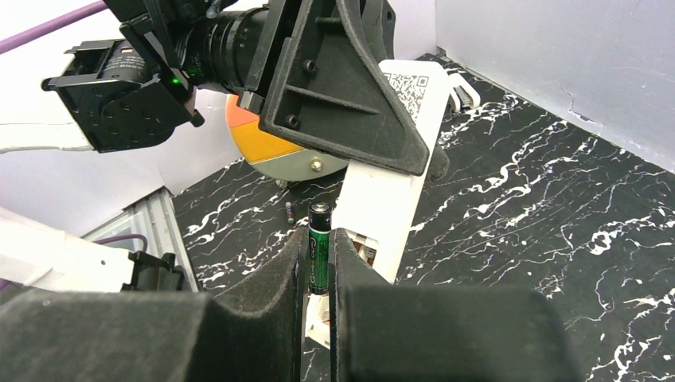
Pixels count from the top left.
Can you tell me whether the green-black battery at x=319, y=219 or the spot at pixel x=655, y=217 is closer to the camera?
That would be the green-black battery at x=319, y=219.
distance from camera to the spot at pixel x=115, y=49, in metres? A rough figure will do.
It's roughly 0.25 m from the lens.
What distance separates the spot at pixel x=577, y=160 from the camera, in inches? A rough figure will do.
The camera is 22 in from the spot at pixel x=577, y=160.
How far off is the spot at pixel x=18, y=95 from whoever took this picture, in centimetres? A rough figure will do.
Estimated at 22 cm.
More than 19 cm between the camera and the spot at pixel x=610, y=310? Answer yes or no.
Yes
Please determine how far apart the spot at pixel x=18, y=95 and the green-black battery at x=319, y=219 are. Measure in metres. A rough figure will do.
That's roughly 0.23 m.
